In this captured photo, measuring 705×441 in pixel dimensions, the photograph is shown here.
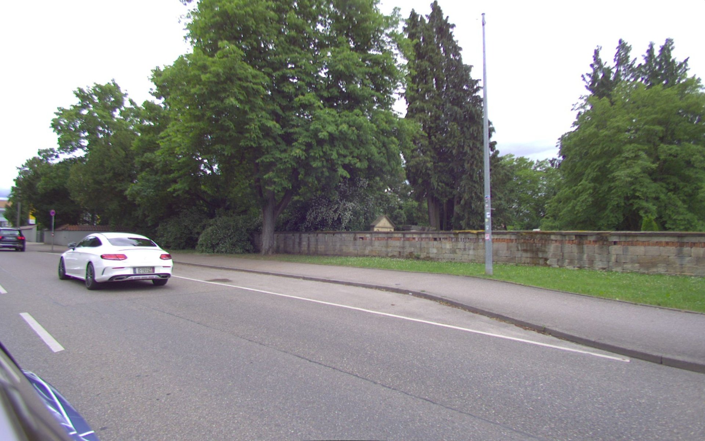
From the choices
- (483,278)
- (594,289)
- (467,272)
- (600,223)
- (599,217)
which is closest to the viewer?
(594,289)

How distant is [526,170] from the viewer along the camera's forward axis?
5853 cm

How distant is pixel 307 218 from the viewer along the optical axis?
23.0 meters

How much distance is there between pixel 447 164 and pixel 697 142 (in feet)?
64.2

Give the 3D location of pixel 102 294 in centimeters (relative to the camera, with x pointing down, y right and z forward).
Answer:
(165, -552, 828)

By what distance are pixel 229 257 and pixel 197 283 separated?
33.8 ft

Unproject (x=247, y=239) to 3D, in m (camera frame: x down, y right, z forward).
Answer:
(1.26, -6.43, 23.62)

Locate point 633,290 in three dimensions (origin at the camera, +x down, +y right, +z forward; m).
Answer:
(1.68, 6.90, 8.84)

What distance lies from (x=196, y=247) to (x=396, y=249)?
60.2 ft

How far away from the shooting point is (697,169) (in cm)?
2726

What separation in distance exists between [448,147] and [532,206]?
1437 inches

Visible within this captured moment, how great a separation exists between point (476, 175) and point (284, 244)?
1417 cm

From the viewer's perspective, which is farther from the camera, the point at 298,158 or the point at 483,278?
the point at 298,158

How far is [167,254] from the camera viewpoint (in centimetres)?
863

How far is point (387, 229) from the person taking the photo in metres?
21.8

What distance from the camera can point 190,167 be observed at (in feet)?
70.1

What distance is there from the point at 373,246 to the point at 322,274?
18.1ft

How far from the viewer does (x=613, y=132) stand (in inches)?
1300

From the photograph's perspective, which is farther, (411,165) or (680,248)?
(411,165)

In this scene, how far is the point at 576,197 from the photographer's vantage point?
31.4 m

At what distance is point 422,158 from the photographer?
26196 mm

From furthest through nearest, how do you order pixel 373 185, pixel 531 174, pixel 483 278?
pixel 531 174
pixel 373 185
pixel 483 278

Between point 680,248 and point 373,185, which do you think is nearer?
point 680,248
